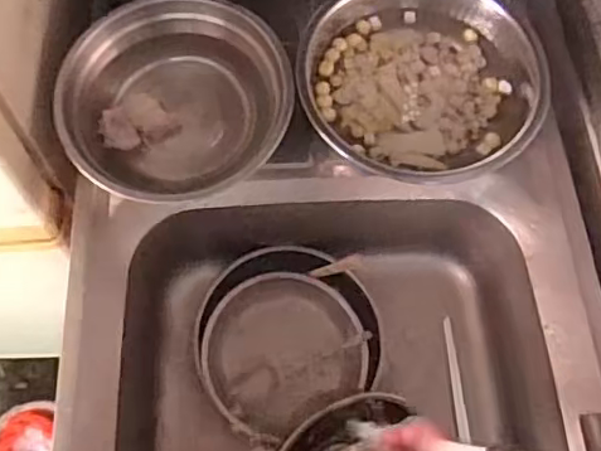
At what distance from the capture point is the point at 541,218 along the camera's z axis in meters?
0.734

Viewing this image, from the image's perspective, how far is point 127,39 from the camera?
689 mm

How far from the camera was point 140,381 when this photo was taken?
2.445ft

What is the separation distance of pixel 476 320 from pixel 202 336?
31.7 centimetres

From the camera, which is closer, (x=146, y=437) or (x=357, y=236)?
(x=146, y=437)

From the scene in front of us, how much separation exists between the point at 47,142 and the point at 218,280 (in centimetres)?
25.1

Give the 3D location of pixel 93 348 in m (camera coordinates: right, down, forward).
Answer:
(-0.196, 0.116, 0.666)

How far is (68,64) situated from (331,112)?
0.274 m

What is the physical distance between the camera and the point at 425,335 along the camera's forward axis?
34.32 inches

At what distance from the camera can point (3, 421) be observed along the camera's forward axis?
1.258 m

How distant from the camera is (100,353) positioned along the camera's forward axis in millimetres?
668

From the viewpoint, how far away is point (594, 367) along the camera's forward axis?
2.196 feet

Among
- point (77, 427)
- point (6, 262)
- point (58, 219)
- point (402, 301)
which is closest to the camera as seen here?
point (77, 427)

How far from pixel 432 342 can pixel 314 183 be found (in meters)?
0.259

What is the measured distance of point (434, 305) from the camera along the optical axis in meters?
0.875

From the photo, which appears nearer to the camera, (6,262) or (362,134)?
(362,134)

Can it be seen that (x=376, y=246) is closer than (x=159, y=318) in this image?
No

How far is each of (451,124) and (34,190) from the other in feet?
1.416

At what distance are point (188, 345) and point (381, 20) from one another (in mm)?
423

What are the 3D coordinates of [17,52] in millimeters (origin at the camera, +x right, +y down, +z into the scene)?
(-275, -168, 651)

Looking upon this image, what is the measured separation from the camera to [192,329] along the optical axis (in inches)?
31.85

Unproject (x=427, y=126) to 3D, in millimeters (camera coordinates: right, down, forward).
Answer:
(132, -104, 739)

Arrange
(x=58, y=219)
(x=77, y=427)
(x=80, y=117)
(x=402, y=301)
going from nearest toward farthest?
(x=77, y=427), (x=80, y=117), (x=58, y=219), (x=402, y=301)
